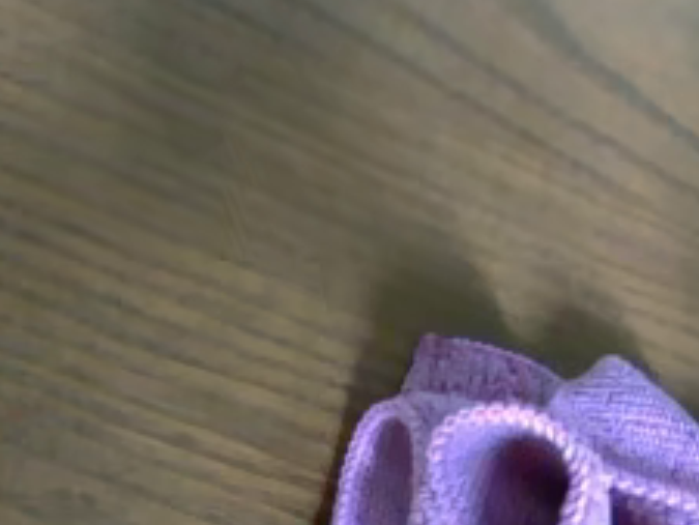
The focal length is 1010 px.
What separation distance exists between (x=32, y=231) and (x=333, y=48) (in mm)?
86

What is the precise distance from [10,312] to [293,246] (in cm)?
6.6

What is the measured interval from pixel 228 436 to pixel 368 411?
1.20 inches

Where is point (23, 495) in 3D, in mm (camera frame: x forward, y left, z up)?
(193, 64, -46)

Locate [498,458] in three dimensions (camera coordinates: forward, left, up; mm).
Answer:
(203, -28, -38)

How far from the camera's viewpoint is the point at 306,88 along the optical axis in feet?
0.776

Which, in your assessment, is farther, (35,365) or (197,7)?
(197,7)

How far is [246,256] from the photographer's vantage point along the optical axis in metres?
0.224

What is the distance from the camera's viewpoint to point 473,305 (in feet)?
0.828

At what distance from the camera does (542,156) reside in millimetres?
270

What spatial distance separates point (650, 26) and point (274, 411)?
0.524 feet

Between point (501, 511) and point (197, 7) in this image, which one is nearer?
point (501, 511)

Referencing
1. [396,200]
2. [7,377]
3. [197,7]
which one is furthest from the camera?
[396,200]

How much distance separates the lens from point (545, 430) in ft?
0.668

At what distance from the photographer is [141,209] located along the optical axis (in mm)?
212

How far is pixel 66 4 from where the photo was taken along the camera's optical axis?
0.209m

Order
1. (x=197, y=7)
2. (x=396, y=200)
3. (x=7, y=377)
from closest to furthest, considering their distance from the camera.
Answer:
(x=7, y=377) < (x=197, y=7) < (x=396, y=200)

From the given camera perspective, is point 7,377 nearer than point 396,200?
Yes

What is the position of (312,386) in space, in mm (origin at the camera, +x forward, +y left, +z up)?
(228, 9, -28)

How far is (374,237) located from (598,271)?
68mm

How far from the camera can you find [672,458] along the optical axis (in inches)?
8.72

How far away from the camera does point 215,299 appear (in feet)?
0.717

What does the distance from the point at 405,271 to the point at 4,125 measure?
99mm
